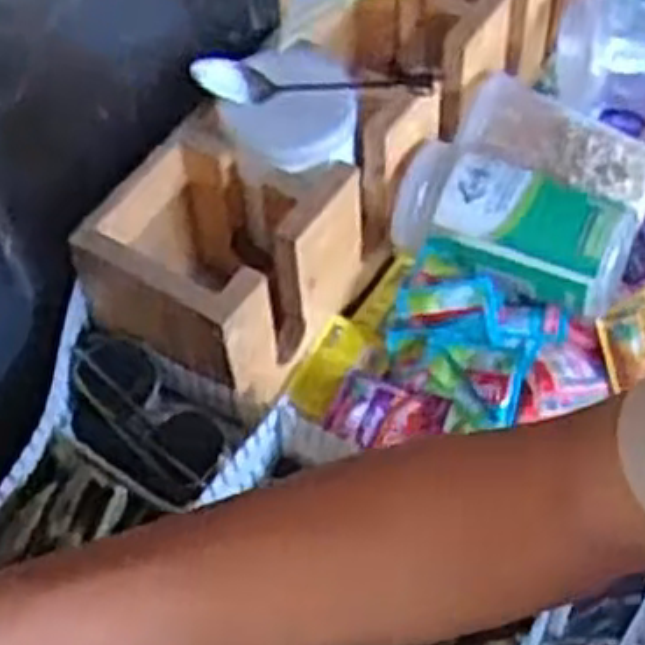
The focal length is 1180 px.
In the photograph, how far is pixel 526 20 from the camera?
3.335 ft

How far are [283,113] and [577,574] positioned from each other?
494 millimetres

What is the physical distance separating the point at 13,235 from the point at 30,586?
17.13 inches

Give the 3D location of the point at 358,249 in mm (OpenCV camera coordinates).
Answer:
(28, -56, 914)

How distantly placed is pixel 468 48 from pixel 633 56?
0.532ft

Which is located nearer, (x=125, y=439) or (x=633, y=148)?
(x=125, y=439)

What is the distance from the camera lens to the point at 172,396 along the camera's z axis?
85.8 centimetres

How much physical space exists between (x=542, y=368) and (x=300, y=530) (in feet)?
1.541

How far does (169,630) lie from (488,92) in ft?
1.998

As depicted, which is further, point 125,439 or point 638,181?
point 638,181

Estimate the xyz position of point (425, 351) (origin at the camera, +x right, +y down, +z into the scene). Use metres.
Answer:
(0.076, 0.021, 0.869)

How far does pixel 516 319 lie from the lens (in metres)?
0.884

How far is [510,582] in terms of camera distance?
43.3 cm

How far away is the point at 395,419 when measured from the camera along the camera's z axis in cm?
83.7

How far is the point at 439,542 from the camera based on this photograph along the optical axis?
429 millimetres

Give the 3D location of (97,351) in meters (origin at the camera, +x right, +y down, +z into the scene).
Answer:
(-0.152, 0.020, 0.827)

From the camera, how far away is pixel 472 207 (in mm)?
854

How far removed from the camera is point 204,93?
0.832 meters

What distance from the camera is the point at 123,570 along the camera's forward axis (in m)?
0.413

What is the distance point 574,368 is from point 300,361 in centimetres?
20.7
